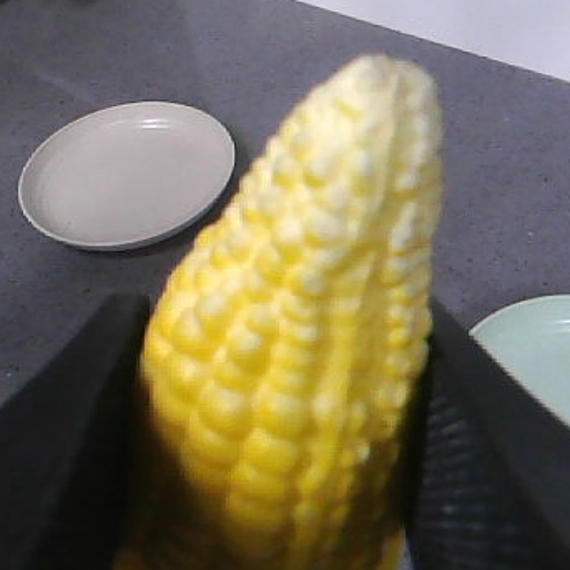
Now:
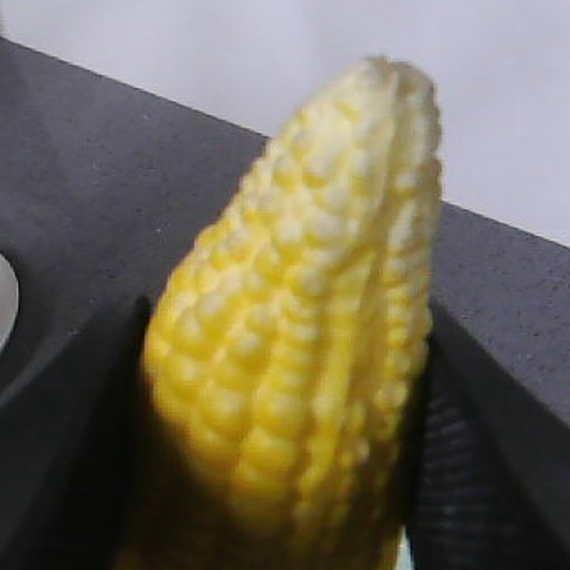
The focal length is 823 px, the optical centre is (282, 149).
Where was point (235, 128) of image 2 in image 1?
[390, 32]
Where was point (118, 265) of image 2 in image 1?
hidden
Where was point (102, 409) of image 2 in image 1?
on the gripper
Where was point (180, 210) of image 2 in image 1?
hidden
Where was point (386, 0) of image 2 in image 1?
out of view
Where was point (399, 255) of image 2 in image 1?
moved
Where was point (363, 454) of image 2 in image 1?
moved
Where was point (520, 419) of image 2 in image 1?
on the gripper
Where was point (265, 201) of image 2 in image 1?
moved
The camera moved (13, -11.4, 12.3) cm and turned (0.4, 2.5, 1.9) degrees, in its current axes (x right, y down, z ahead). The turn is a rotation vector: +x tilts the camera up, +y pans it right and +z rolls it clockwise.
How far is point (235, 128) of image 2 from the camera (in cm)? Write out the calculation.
Same point in image 1: (390, 32)
Lens distortion: small
Without the rotation = (390, 32) rotated by (-0.4, -2.5, -1.9) degrees = (350, 35)
Disparity in x = 350 - 235 = 115 px
Pixels from centre = 350 - 282 = 68 px
Depth = (focal length * move right - pixels from centre * move ahead) / disparity = (823 * 13 - 68 * 12.3) / 115 = (10699 - 836.4) / 115 = 9862.6 / 115 = 85.8 cm
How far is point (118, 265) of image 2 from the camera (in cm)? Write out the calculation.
Same point in image 1: hidden, so can't triangulate
Estimated depth ≈ 71.4 cm
